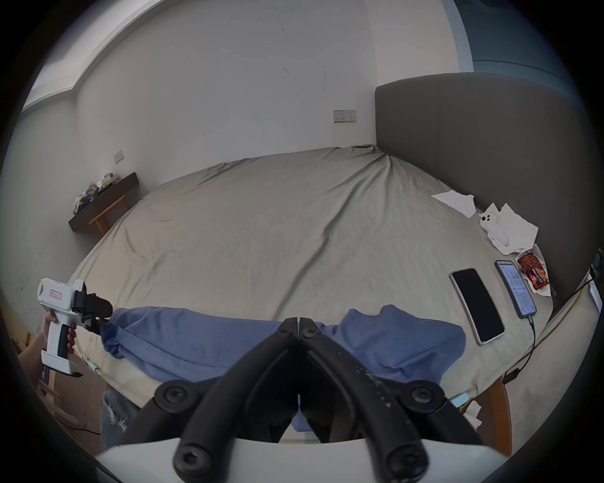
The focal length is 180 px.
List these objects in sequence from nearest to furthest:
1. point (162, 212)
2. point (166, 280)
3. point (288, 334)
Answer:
point (288, 334) < point (166, 280) < point (162, 212)

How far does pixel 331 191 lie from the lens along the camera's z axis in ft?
1.972

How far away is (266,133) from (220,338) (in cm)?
136.6

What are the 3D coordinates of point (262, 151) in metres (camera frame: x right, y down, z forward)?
(-0.311, -0.706, 1.262)

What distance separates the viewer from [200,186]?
89.3 centimetres

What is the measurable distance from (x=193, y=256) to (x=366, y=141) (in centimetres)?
142.2

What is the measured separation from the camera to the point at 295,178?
75.0cm

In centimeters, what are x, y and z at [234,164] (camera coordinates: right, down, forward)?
(-49.0, -56.0, 115.5)

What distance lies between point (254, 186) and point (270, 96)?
0.856 m

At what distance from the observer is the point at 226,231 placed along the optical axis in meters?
0.475

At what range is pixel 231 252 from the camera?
401mm

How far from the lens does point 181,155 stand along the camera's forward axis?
3.904 feet

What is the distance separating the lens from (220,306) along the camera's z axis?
0.943 ft

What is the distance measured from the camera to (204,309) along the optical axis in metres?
0.282

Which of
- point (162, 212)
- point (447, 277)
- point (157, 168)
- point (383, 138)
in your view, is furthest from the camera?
point (157, 168)

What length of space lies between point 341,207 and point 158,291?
20.80 inches

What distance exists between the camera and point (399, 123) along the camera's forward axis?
0.804 meters

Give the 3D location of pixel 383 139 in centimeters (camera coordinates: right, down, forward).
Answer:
(58.1, -73.1, 105.7)

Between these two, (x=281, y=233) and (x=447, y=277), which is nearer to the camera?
(x=447, y=277)

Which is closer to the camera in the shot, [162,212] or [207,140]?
[162,212]

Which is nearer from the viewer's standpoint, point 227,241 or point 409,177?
point 227,241

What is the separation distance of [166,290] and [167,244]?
0.717 ft

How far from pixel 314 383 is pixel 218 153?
1.561m
